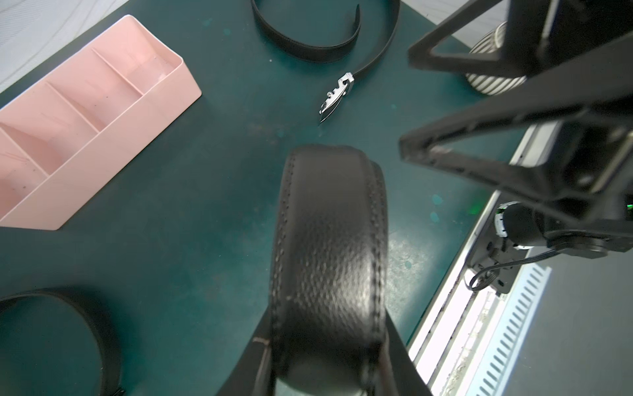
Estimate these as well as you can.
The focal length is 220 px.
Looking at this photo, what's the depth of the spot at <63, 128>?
about 33.7 cm
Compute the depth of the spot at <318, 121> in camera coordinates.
about 38.1 cm
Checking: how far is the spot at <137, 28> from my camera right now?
about 33.6 cm
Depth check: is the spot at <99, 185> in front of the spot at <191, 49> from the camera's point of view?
yes
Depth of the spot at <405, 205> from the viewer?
about 36.1 cm
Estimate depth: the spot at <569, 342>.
about 32.7 cm
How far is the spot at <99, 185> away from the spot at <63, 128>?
about 10.7 cm
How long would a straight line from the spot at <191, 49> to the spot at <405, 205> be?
about 45.1 cm
